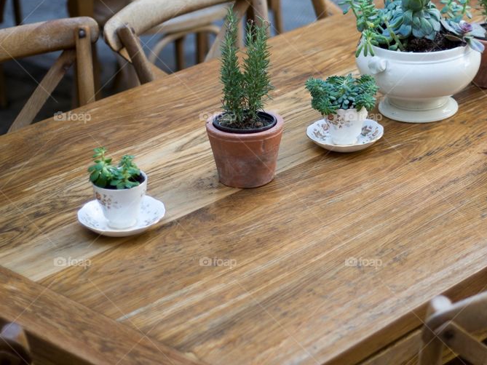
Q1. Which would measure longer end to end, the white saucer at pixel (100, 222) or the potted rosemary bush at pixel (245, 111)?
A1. Probably the potted rosemary bush.

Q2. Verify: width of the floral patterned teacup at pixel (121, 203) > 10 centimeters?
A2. no

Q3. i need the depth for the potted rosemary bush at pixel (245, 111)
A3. The potted rosemary bush at pixel (245, 111) sits about 234 centimeters away.

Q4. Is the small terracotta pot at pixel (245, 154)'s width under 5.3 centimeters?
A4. no

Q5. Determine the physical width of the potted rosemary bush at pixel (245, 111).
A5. About 12 centimeters across.

